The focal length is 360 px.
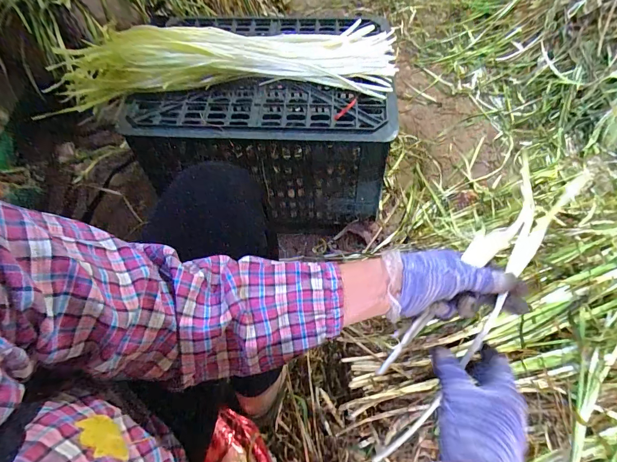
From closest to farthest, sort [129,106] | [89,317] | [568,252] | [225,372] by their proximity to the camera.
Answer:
1. [89,317]
2. [225,372]
3. [568,252]
4. [129,106]

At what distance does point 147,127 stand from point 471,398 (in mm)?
624

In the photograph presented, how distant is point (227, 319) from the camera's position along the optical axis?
0.314 meters

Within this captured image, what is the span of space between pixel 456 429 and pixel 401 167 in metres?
0.725

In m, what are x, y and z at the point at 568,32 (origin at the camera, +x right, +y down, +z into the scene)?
(0.721, -0.549, 0.990)

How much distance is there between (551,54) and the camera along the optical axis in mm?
1031

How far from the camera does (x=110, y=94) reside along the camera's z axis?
651mm

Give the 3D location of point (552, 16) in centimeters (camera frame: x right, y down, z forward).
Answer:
(69.2, -61.0, 101.4)

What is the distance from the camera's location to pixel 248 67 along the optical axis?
650 mm

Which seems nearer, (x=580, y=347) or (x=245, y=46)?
(x=580, y=347)

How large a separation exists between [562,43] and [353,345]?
41.11 inches

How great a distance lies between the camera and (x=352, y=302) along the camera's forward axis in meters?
0.358

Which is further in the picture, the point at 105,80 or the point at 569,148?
the point at 569,148

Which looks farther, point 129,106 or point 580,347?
point 129,106

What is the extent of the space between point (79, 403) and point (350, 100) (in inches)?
22.78

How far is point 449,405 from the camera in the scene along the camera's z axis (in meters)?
0.324

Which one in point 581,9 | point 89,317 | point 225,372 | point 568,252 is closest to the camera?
point 89,317

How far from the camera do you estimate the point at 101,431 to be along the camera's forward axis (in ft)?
0.815

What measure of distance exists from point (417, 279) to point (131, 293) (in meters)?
0.254

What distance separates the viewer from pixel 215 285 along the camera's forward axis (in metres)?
0.350

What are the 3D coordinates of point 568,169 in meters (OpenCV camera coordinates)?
(0.659, -0.157, 0.907)

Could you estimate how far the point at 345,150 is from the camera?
626 millimetres

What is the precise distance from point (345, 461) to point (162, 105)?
0.659 metres
